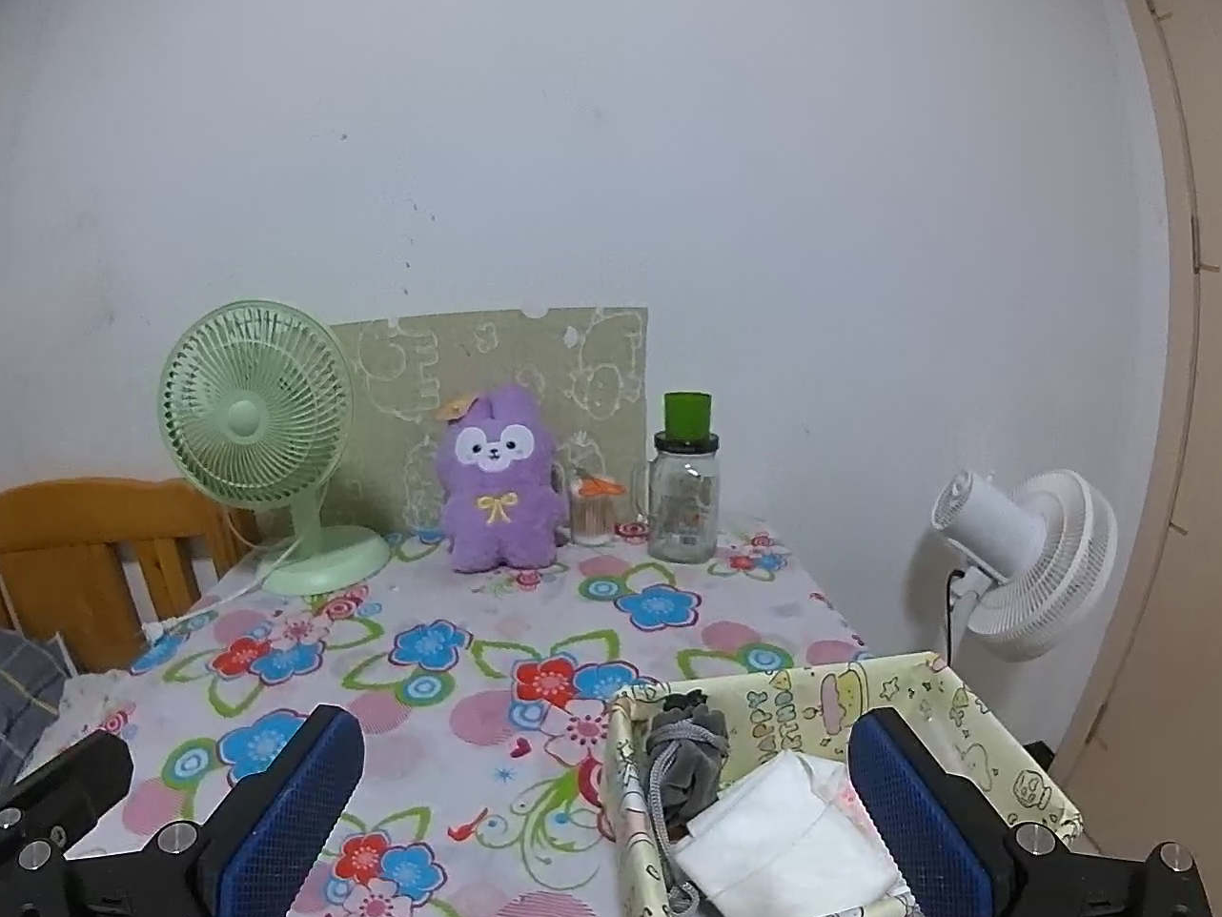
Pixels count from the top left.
Turning the camera which way, right or left, would succeed in moving the white fan toward the centre of the frame?
(A) right
(B) left
Answer: A
Swiping on a touchscreen showing this image from the purple plush toy straight over to the white fan, would the swipe go right or left?
(A) left
(B) right
Answer: B
